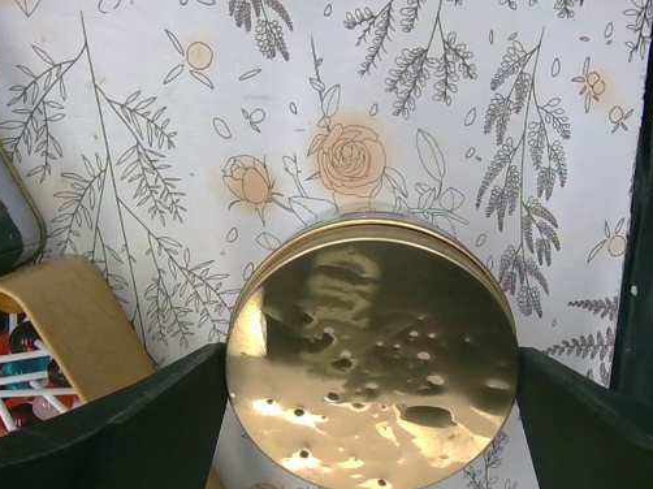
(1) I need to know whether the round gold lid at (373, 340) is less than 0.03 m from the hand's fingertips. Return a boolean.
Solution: true
